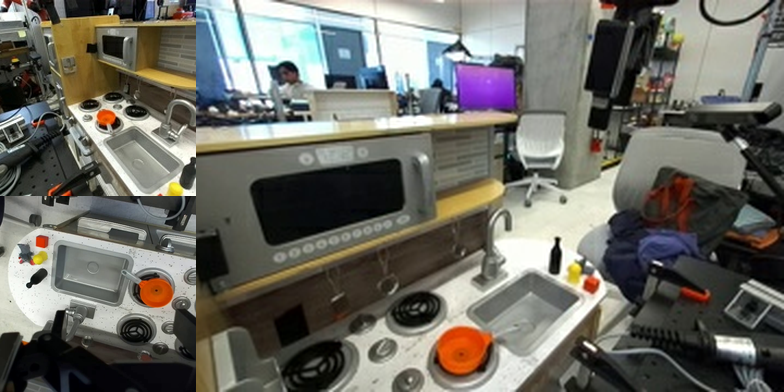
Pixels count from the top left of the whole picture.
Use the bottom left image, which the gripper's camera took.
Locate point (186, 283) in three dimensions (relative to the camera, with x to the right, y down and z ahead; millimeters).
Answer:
(256, -30, 596)

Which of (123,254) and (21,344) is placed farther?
(123,254)

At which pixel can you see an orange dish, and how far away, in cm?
(154, 291), 60.3 cm

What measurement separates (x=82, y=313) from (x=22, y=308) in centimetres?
25.6

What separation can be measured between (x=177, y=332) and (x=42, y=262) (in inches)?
22.20

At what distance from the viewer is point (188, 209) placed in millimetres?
461

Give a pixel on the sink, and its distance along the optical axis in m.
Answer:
(87,273), 0.712 m

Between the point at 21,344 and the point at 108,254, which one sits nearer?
the point at 21,344

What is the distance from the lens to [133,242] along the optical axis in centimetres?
63.3

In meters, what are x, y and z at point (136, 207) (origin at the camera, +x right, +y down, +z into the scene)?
(0.194, -0.440, 1.023)

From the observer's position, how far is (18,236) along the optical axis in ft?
3.908

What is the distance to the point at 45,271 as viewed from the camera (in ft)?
2.146

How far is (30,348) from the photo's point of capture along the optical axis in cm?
11.0

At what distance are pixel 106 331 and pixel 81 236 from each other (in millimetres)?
349

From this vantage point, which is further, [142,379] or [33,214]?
[33,214]

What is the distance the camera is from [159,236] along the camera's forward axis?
2.534 feet

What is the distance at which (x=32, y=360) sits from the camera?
10.9cm

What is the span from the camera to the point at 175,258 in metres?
0.572

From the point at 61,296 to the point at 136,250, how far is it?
0.298 meters
